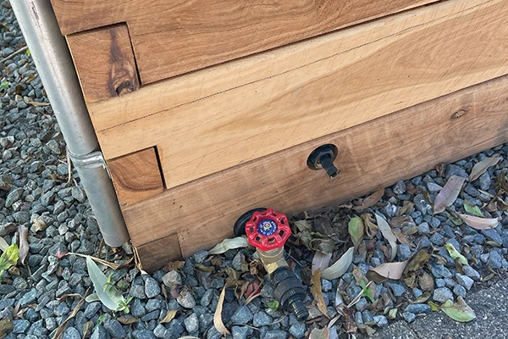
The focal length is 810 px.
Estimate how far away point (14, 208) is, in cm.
118.8
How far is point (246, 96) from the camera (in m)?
0.97
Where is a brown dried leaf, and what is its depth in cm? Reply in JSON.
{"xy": [219, 313], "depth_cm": 103.5}
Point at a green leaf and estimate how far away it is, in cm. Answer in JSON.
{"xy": [99, 286], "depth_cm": 106.7}
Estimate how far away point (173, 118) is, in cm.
94.6
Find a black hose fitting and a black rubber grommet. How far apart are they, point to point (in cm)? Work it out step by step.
Black hose fitting: at (289, 291), depth ≈ 102.5 cm
Black rubber grommet: at (244, 220), depth ≈ 109.9 cm
Gap in the image plane ≈ 10.3 cm
Depth gap = 109.9 − 102.5 = 7.4 cm
Straight-line distance = √(gap in the image plane² + depth gap²) = √(10.3² + 7.4²) = 12.7 cm
